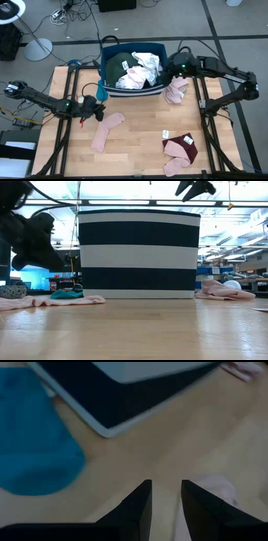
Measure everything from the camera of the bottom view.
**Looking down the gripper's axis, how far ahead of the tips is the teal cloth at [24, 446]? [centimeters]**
6.6 centimeters

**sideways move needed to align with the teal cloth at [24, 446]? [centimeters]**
Left: 13.8 centimeters

